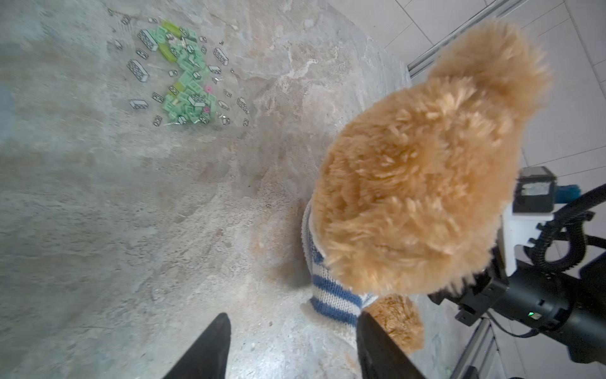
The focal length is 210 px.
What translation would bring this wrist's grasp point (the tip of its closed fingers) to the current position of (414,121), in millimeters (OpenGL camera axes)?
(55, 84, 0)

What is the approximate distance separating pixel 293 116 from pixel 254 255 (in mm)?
180

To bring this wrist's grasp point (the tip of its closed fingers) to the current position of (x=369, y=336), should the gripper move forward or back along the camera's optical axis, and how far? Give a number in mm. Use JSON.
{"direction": "back", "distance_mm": 17}

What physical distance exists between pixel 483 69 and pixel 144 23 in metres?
0.253

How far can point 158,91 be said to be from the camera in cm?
18.4

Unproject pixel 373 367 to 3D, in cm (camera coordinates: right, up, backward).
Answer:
(2.8, -5.4, -7.4)

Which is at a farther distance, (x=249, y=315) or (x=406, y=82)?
(x=406, y=82)

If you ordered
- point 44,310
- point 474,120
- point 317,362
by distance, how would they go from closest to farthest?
point 474,120 < point 44,310 < point 317,362

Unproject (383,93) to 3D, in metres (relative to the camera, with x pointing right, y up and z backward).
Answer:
(0.216, 0.238, -0.499)

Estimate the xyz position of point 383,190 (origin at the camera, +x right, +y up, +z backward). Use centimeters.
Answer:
(4.2, 0.5, -9.8)

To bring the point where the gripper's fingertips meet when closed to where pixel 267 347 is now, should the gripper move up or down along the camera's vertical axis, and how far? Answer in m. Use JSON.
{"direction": "down", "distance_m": 0.074}

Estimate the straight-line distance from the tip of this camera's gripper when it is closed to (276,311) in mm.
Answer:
125

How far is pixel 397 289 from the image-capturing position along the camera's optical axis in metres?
0.106

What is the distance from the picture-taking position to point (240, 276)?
0.637 ft

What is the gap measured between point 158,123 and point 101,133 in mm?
38

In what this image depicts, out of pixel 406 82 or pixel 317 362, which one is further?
pixel 406 82

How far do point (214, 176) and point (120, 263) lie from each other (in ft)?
0.308

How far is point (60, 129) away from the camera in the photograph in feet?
0.465

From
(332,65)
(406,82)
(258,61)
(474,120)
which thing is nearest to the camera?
(474,120)

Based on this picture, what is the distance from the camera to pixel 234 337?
17.9cm

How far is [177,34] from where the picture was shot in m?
0.203

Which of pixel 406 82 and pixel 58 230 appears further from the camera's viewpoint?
pixel 406 82

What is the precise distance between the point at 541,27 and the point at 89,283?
903 millimetres

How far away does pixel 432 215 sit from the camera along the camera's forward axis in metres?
0.093

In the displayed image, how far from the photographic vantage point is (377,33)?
0.548 meters

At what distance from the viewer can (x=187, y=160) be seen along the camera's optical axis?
0.188 m

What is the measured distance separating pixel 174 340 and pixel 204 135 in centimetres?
16.1
